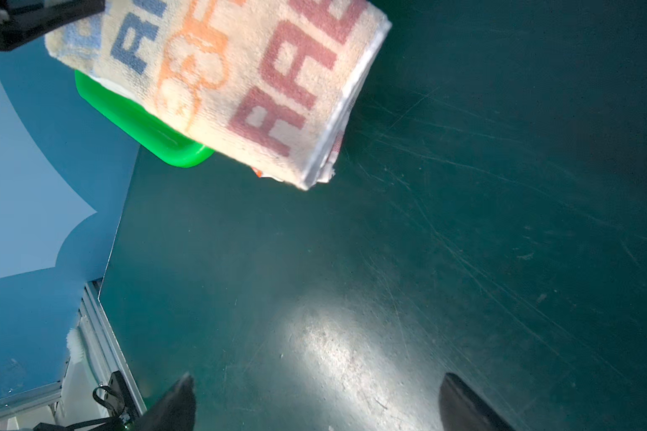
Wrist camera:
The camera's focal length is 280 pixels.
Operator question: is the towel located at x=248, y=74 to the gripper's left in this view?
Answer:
Yes
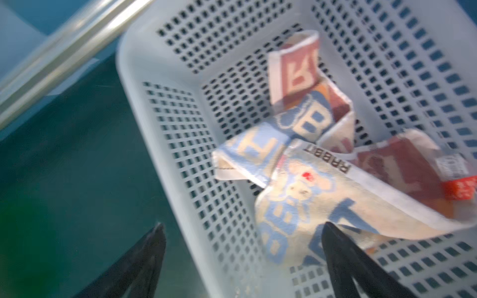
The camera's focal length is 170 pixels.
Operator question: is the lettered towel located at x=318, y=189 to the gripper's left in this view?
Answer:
No
